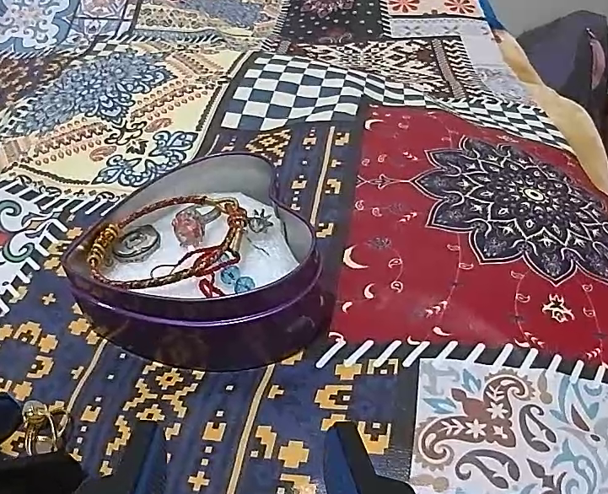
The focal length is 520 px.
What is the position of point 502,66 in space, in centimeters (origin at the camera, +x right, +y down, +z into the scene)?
(22.5, -20.6, 53.3)

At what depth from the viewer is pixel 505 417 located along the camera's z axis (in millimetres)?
150

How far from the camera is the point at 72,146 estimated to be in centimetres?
30.9

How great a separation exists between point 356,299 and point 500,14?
147.1 centimetres

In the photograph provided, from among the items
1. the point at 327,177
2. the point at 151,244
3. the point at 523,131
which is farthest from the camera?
the point at 523,131

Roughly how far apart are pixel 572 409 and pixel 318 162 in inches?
7.10

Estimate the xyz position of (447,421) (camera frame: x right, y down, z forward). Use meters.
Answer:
(0.046, 0.053, 0.152)

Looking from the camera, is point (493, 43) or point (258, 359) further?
point (493, 43)

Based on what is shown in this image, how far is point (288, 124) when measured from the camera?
316 mm

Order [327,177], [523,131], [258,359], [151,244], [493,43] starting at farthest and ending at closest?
[493,43] → [523,131] → [327,177] → [151,244] → [258,359]

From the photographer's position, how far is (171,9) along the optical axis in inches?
22.49

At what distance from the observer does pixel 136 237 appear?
219 mm

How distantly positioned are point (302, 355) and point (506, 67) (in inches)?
18.72

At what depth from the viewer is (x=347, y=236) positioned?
23.5 cm

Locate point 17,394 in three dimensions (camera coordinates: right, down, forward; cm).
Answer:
(-11.5, 5.8, 18.1)

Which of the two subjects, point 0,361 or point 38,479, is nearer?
point 38,479

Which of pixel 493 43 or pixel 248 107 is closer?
pixel 248 107

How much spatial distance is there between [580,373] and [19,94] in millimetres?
558

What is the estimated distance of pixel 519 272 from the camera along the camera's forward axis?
205mm

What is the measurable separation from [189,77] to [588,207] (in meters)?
0.275

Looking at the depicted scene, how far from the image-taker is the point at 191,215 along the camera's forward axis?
22.6 centimetres

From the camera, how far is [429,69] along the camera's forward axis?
53.5 centimetres
